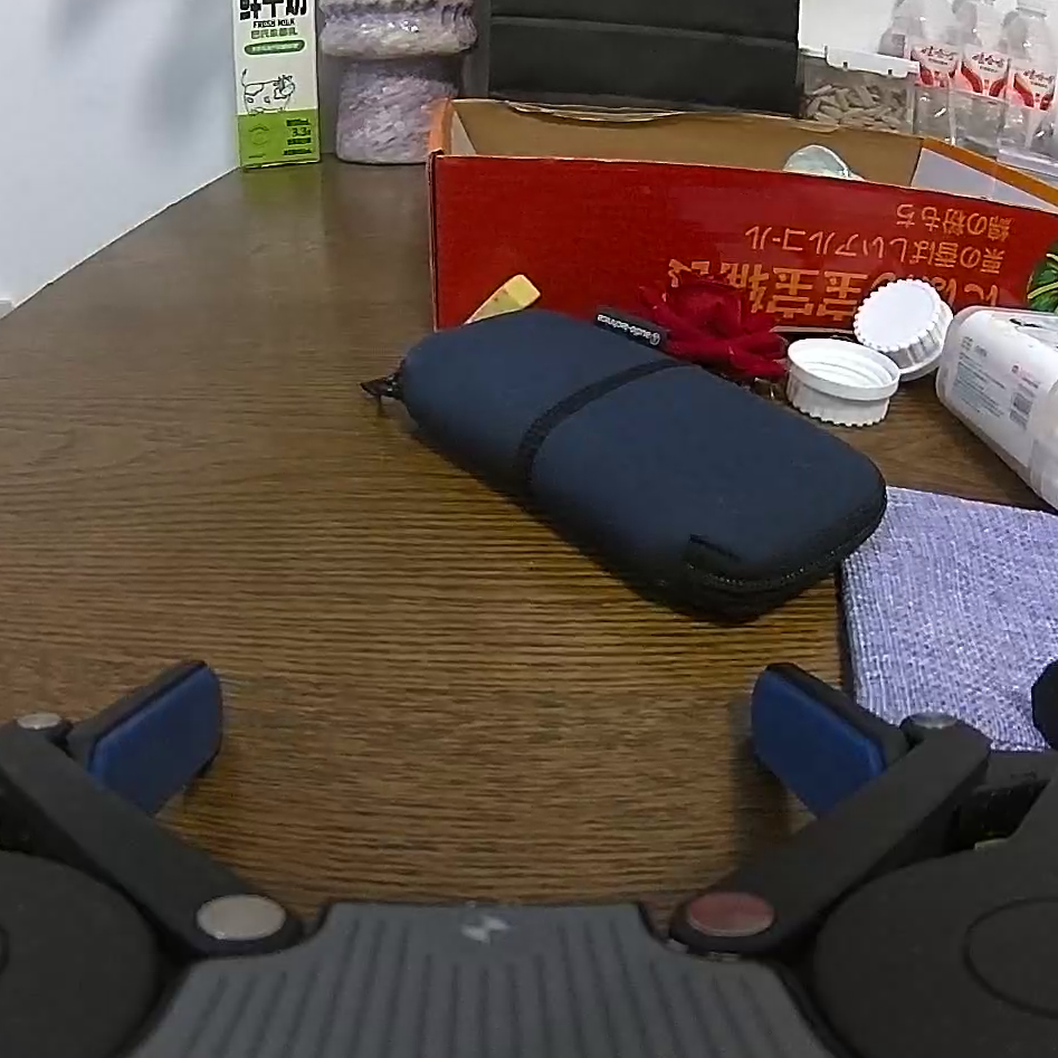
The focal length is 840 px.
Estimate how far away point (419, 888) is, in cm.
12.4
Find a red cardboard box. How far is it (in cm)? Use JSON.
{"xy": [603, 207], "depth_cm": 29.1}
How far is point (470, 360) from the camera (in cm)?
23.8
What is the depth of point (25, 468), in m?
0.239
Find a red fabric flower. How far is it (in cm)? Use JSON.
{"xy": [708, 323], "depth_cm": 27.0}
